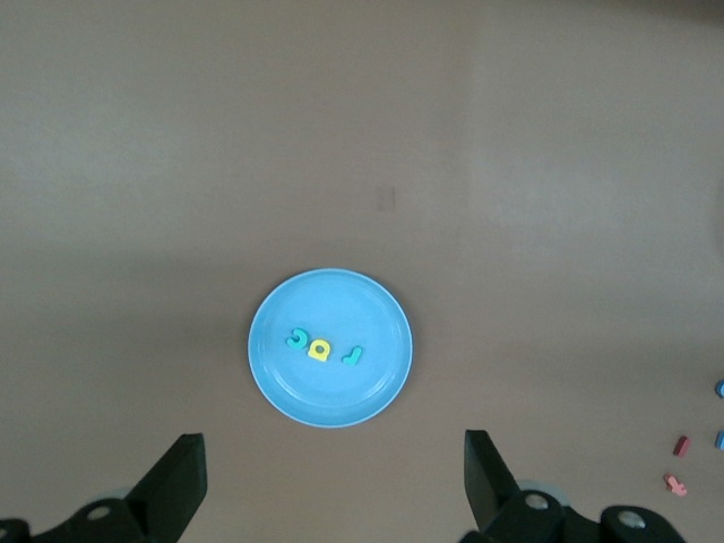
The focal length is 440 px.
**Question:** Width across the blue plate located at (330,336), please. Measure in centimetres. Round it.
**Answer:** 20

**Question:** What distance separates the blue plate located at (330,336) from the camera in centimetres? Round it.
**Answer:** 55

